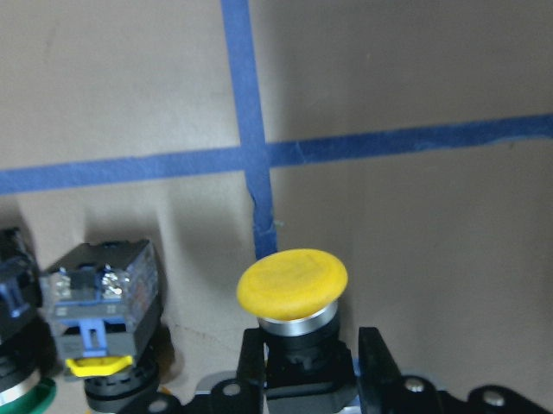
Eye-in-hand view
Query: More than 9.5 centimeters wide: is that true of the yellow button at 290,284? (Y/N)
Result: N
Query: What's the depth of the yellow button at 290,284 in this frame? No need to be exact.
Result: 0.14 meters
